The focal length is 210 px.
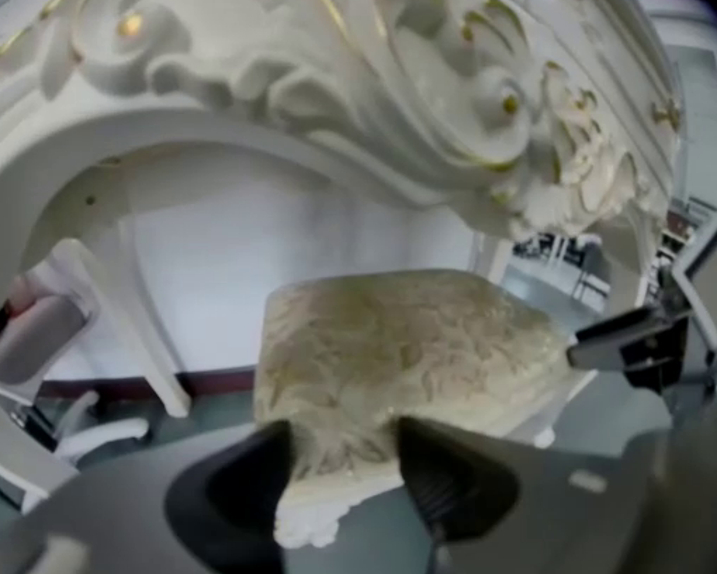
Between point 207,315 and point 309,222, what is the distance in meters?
0.33

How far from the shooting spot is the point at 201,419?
0.42 metres

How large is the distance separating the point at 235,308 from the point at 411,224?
0.47m

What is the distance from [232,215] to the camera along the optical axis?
1.245 feet

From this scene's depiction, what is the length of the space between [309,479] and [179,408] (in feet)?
2.01

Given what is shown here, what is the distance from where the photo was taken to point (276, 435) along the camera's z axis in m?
0.07

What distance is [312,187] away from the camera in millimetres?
411

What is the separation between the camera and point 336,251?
482 millimetres

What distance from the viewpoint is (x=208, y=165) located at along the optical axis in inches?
12.76

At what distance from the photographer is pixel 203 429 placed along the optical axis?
39.8cm

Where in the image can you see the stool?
(395, 351)

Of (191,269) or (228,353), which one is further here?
(228,353)

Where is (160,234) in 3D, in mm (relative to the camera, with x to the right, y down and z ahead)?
(-402, -125, 335)

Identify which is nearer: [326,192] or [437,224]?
[326,192]

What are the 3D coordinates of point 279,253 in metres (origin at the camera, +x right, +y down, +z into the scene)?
(-0.171, -0.075, 0.442)

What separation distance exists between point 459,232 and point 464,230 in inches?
0.87

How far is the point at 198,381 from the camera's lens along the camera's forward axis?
472 mm

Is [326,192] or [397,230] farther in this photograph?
[397,230]
